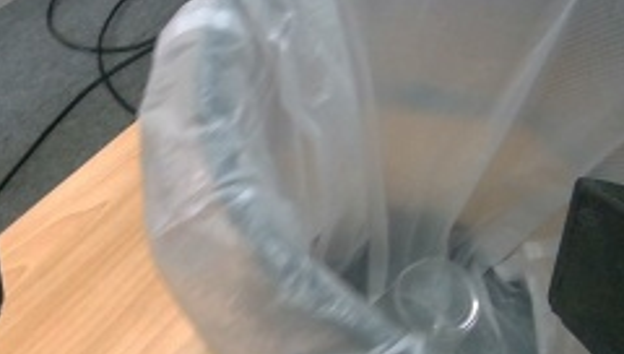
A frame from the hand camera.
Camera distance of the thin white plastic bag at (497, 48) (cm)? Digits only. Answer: 30.8
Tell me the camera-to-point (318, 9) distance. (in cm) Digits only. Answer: 24.4
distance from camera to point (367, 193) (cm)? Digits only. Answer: 35.3
